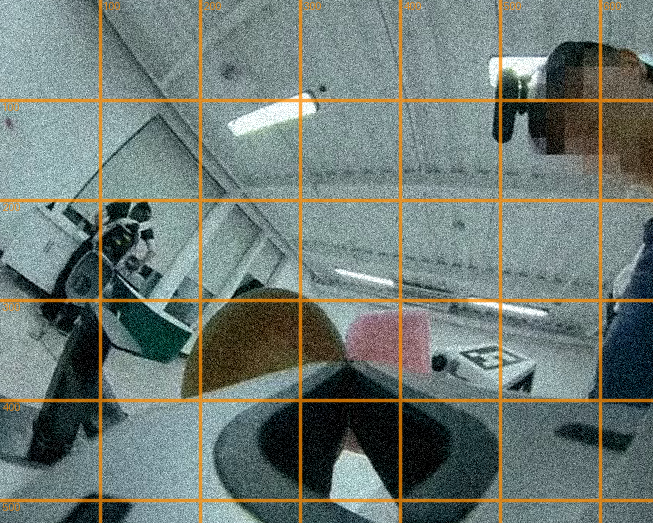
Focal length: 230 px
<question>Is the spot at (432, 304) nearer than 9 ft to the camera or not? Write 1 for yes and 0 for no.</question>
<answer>0</answer>
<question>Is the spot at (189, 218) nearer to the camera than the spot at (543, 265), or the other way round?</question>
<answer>From the camera's viewpoint, the closer of the spot at (543, 265) and the spot at (189, 218) is the spot at (543, 265).</answer>
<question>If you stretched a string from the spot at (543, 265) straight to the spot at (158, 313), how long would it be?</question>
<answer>From the spot at (543, 265) to the spot at (158, 313) it is 15.6 ft.</answer>
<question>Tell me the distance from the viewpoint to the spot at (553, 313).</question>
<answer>In camera coordinates, the spot at (553, 313) has a depth of 9.1 ft.</answer>
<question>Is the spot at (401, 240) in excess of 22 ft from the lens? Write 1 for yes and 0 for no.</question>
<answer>0</answer>
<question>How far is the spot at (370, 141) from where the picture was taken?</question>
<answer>The camera depth at the spot at (370, 141) is 6.8 ft.</answer>
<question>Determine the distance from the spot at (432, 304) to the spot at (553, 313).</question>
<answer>Straight-line distance, the spot at (432, 304) to the spot at (553, 313): 6.8 ft.</answer>
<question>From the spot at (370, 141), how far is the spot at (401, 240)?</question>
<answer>distance from the spot at (370, 141) to the spot at (401, 240) is roughly 5.3 ft</answer>
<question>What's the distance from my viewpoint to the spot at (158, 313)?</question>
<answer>Relative to the camera, the spot at (158, 313) sits at a depth of 8.0 ft.</answer>
